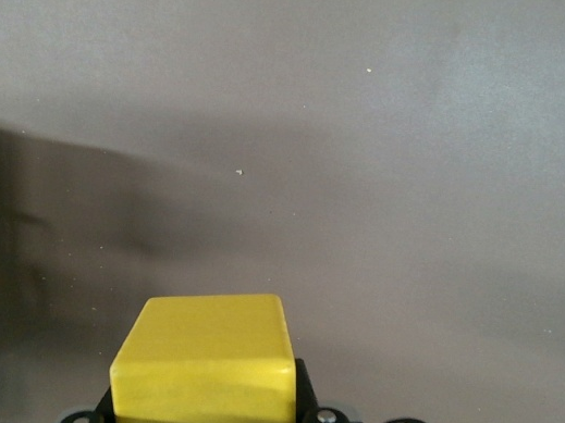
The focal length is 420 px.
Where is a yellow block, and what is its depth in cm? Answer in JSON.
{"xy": [204, 364], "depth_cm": 11.8}
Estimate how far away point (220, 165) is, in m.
0.38
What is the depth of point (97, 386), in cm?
47.6
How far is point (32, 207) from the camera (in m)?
0.43
